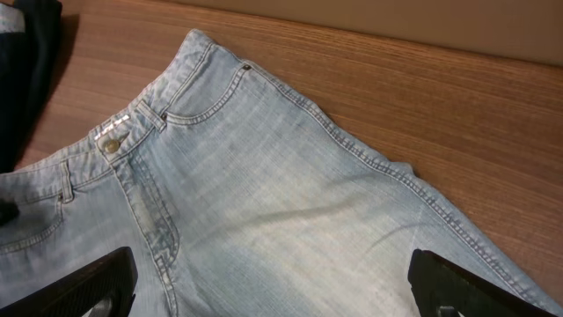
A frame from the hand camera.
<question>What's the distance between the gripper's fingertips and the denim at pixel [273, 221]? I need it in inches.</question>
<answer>approx 8 inches</answer>
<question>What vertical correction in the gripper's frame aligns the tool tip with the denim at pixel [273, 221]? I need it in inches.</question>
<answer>4 inches down</answer>
